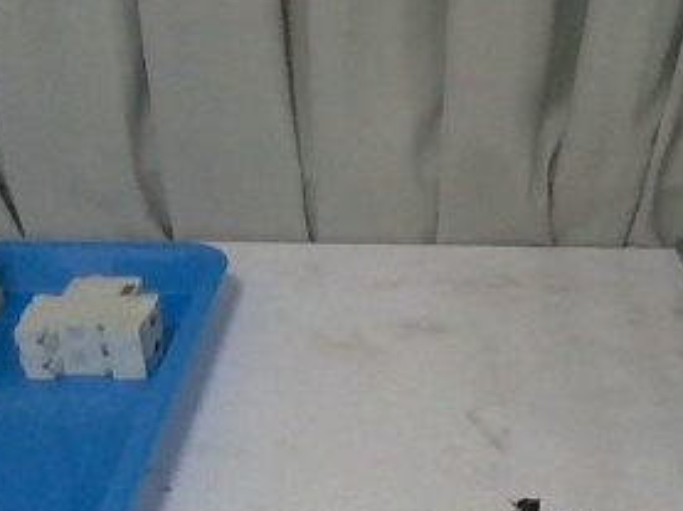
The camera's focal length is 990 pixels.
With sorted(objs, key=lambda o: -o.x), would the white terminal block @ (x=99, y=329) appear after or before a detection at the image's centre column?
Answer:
After
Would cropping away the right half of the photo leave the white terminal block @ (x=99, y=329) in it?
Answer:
Yes
